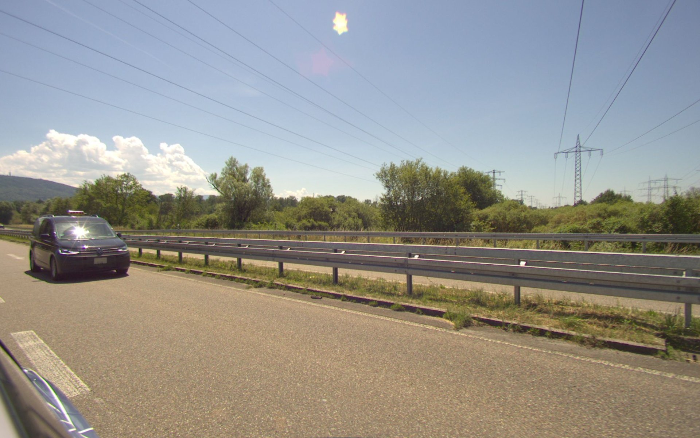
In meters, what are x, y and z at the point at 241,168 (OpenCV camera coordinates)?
(-15.09, -6.96, 53.01)

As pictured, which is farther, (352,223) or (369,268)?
(352,223)

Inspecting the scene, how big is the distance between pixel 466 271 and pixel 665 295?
8.11 ft

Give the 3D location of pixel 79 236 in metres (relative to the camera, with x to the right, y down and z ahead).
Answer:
(-10.16, 0.70, 13.93)

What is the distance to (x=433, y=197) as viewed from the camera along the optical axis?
29703 millimetres

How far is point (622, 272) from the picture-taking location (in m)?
4.65

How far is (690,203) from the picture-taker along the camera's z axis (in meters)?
21.0

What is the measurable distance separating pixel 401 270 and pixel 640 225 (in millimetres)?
22685

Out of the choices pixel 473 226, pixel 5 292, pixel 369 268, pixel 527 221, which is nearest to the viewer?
pixel 369 268

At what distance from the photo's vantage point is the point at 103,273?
1135 cm

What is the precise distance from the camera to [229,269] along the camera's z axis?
11683mm

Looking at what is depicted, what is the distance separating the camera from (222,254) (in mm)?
10944

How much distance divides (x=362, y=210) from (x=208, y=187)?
26212 millimetres

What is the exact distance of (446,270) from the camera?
626cm

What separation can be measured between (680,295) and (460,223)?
28681 mm

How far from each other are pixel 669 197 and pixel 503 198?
1396 inches

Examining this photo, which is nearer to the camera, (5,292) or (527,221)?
(5,292)

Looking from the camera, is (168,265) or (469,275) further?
(168,265)

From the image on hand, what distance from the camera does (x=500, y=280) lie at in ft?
18.4

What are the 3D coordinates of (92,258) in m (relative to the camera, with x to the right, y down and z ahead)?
(-8.58, 1.33, 12.38)

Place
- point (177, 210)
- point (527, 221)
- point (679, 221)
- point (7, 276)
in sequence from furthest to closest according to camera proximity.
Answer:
1. point (177, 210)
2. point (527, 221)
3. point (679, 221)
4. point (7, 276)

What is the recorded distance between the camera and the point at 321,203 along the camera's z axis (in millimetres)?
47446

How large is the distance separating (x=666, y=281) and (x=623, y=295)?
464 millimetres
